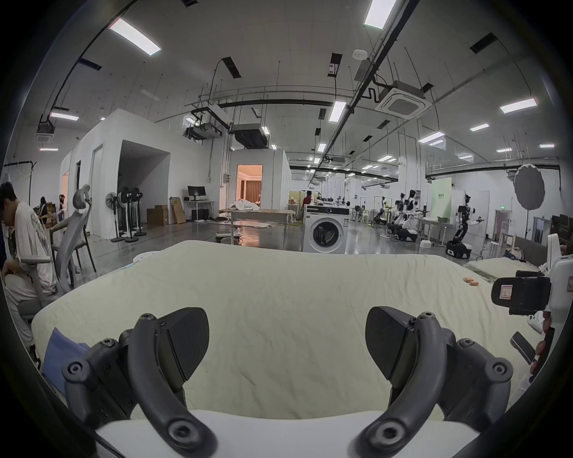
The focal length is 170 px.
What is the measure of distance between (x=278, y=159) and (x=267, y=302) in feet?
22.958

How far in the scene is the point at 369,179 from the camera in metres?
7.678

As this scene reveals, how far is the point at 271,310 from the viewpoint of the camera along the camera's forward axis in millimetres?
455

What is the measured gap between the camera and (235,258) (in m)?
0.847

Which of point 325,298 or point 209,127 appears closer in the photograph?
point 325,298

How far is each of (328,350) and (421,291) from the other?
20.33 inches

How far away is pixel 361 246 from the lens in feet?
12.265

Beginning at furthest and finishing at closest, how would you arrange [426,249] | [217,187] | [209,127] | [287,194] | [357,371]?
1. [287,194]
2. [217,187]
3. [209,127]
4. [426,249]
5. [357,371]

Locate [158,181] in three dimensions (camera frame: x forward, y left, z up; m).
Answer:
(4.313, 4.184, 1.570)

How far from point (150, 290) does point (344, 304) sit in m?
0.659

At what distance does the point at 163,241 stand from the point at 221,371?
3477mm

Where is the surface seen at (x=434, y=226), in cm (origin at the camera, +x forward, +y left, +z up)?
(446.2, -516.9, 10.3)

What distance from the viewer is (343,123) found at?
4628mm

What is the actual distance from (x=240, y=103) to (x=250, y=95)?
2.133m

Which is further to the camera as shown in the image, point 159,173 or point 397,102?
point 159,173

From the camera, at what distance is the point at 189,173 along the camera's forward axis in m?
5.327

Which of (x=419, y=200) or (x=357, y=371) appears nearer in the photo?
(x=357, y=371)

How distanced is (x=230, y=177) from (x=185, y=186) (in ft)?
7.116

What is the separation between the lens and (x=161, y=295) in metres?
0.424

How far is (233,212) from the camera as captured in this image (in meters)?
2.153

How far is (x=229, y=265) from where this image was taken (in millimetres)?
749

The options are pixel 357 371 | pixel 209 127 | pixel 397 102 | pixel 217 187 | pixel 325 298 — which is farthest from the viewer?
pixel 217 187

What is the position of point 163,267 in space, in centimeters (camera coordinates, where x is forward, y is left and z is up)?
(62.2, 55.7, -17.1)
